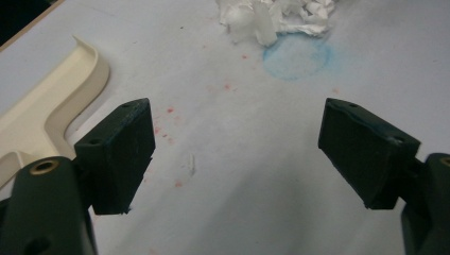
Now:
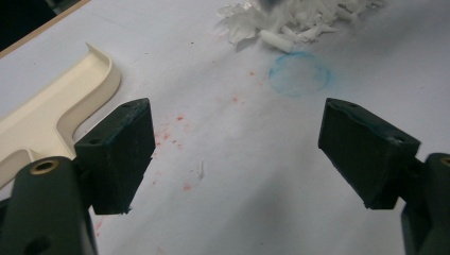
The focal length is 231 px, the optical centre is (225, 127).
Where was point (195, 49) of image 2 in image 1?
[185, 34]
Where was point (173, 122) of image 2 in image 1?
[163, 115]
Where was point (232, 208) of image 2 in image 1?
[226, 205]
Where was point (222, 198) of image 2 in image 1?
[214, 194]
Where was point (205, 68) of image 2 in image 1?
[195, 54]
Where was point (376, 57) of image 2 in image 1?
[381, 29]
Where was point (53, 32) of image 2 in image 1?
[42, 26]
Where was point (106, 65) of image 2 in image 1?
[93, 57]
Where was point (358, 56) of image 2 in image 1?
[361, 30]
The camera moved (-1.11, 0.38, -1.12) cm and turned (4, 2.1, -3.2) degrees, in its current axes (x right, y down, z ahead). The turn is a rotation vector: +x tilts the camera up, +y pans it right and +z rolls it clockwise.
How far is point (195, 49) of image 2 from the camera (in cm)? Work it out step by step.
In image 1: (185, 34)
Lens distortion: small
Without the rotation = (185, 34) rotated by (-4, -2.1, 3.2) degrees = (182, 49)
Shift in x = 182 - 195 = -13 px
Pixels from centre = 182 - 225 = -43 px
Depth = (focal length * move right - pixels from centre * move ahead) / shift = (231 * (-1.11) - (-43) * (-1.12)) / (-13) = (-256.41 - 48.16) / (-13) = -304.57 / (-13) = 23.4 cm
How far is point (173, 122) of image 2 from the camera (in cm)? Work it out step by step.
In image 1: (163, 115)
Lens distortion: small
Without the rotation = (163, 115) rotated by (-4, -2.1, 3.2) degrees = (154, 127)
Shift in x = 154 - 173 = -19 px
Pixels from centre = 154 - 225 = -71 px
Depth = (focal length * move right - pixels from centre * move ahead) / shift = (231 * (-1.11) - (-71) * (-1.12)) / (-19) = (-256.41 - 79.52) / (-19) = -335.93 / (-19) = 17.7 cm
